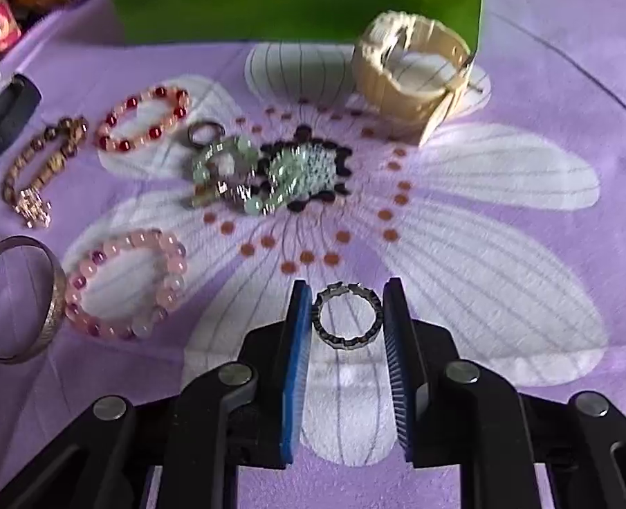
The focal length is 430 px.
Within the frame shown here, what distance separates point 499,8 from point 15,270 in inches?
14.30

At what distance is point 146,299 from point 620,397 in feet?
0.592

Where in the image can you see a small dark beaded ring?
(346, 312)

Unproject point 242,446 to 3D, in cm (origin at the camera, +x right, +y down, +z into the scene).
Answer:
(-1.3, 3.4, 6.8)

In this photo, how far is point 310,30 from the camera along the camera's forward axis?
24.8cm

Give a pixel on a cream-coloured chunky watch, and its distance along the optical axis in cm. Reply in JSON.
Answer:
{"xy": [411, 67], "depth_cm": 22.7}

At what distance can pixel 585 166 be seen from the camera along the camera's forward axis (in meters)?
0.167

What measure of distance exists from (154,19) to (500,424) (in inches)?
12.93

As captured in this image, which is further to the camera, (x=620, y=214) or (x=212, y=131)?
(x=212, y=131)

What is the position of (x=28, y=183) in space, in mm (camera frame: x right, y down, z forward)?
(-179, -36, 220)

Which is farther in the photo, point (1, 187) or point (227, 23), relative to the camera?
point (227, 23)

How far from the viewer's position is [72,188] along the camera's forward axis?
0.691 ft

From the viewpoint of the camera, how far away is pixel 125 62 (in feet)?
0.931

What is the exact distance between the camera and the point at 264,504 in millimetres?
117

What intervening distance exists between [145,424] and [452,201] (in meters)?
0.143

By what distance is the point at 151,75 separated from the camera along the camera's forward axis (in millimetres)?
265

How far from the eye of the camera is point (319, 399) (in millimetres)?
134

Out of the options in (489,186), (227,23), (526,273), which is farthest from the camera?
(227,23)

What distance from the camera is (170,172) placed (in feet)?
0.672
